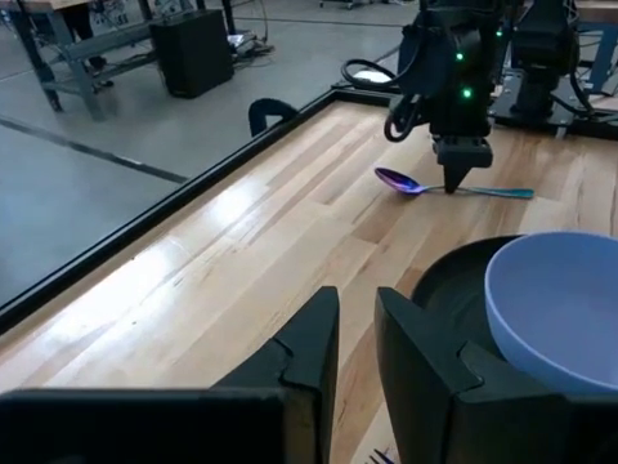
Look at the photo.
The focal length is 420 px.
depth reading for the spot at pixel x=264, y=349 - 7 centimeters
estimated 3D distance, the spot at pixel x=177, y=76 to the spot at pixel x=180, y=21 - 45 centimeters
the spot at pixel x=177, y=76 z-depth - 367 centimeters
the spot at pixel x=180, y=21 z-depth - 346 centimeters
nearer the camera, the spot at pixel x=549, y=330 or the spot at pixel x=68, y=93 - The spot at pixel x=549, y=330
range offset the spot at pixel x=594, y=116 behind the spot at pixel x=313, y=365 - 57 centimeters
